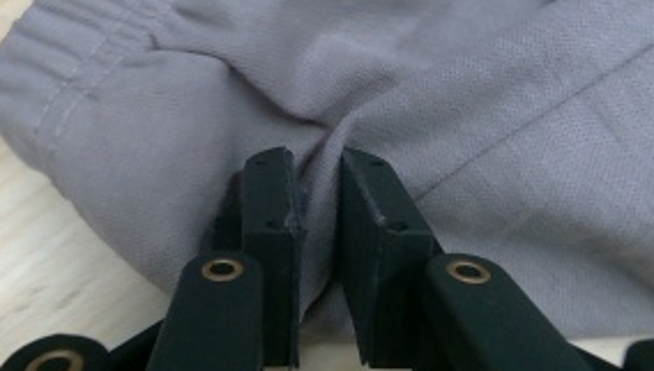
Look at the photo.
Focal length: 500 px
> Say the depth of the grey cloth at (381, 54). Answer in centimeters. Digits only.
12.5
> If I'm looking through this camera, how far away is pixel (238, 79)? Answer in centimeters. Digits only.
12.5
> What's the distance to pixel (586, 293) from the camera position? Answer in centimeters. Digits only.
10.5
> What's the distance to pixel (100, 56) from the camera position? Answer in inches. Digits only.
4.8
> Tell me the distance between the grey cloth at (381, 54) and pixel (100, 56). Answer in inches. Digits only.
2.8
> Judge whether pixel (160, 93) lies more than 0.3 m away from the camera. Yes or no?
No
